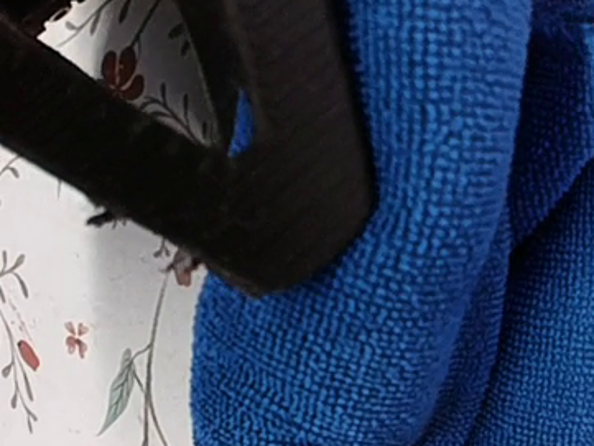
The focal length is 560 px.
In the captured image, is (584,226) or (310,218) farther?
(584,226)

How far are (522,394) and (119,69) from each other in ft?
0.377

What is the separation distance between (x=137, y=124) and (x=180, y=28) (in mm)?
81

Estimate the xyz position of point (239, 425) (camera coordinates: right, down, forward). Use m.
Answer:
(-0.008, 0.029, 0.077)

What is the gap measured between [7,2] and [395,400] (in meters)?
0.096

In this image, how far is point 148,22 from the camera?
12.5 centimetres

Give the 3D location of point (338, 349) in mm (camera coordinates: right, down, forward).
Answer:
(5, 16, 69)

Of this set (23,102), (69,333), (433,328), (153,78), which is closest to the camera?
(23,102)

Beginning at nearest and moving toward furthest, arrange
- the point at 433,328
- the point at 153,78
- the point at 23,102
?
1. the point at 23,102
2. the point at 433,328
3. the point at 153,78

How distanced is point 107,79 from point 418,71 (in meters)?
0.098

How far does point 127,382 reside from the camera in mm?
137

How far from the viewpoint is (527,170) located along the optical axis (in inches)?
3.24

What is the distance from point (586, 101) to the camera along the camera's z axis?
7.4 cm

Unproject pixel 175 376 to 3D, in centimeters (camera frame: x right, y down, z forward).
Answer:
(-2.9, 3.7, 13.0)

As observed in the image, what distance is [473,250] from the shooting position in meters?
0.065

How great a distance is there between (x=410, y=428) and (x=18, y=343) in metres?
0.131

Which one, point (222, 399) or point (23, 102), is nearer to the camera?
point (23, 102)

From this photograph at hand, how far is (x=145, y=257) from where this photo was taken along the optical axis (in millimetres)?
130

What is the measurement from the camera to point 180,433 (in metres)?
0.131

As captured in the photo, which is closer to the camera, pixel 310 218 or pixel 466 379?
pixel 310 218

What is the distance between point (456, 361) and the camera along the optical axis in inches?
3.31

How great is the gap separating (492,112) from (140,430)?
12.0cm

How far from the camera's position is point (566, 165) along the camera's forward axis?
0.260 feet
